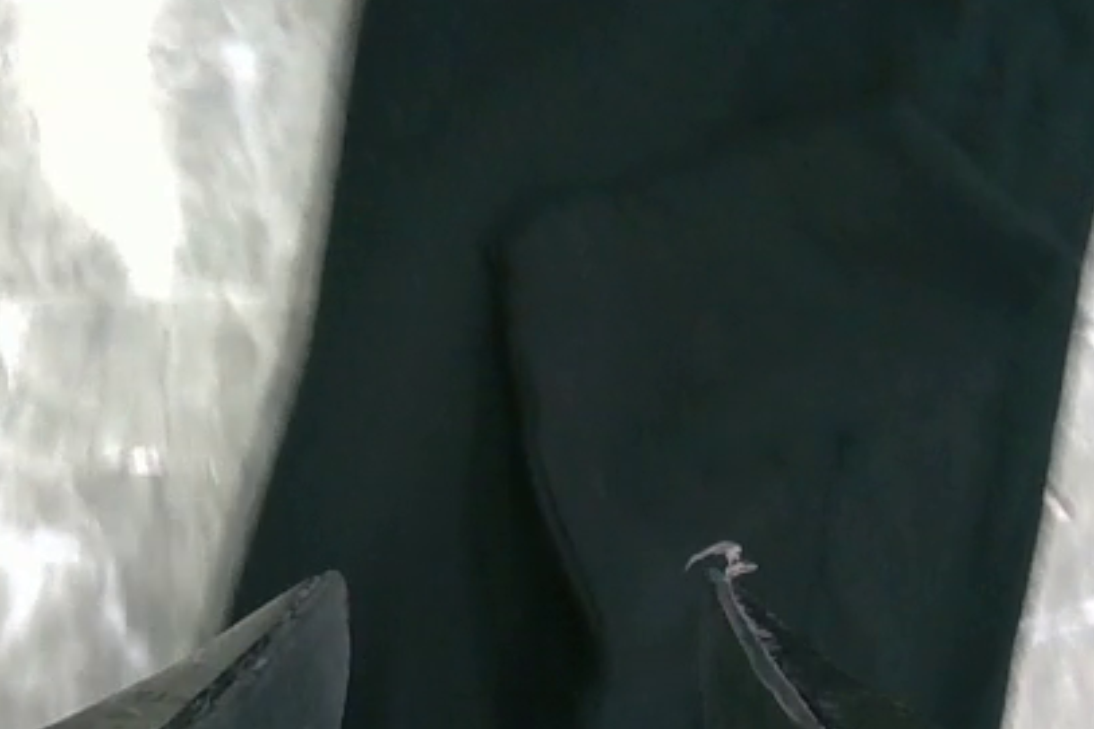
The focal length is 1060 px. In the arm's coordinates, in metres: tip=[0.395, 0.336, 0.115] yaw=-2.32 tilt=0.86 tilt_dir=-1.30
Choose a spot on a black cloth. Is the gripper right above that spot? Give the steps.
Black cloth: at (729, 119)
Where the gripper would land: (316, 496)
Offset right in the image ≈ 0.108 m
Offset up in the image ≈ 0.085 m
Image right, in the arm's axes = (cos(yaw), sin(yaw)) = (cos(-2.32), sin(-2.32)) = (-0.681, -0.732)
Image up, in the arm's axes = (-sin(yaw), cos(yaw)) = (0.732, -0.681)
Move = offset right × image right + offset up × image up = 0.108 × (-0.681, -0.732) + 0.085 × (0.732, -0.681) = (-0.011, -0.137) m
Goal = tip + move = (0.395, 0.336) + (-0.011, -0.137) = (0.384, 0.199) m
Length of the move = √((-0.011)² + (-0.137)²) = 0.137 m
Lined up (within 0.02 m)? 0.137 ≥ 0.02, so no
